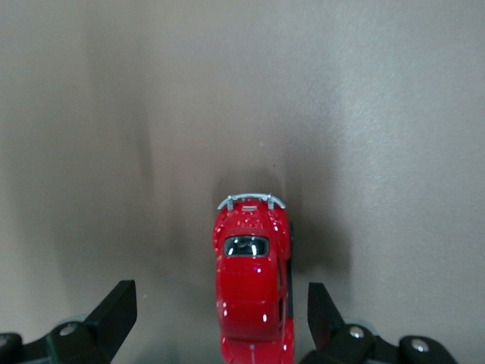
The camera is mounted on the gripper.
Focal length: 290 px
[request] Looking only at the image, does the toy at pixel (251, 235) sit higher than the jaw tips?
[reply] yep
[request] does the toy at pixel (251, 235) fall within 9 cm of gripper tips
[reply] yep
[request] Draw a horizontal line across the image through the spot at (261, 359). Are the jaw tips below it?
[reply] nope
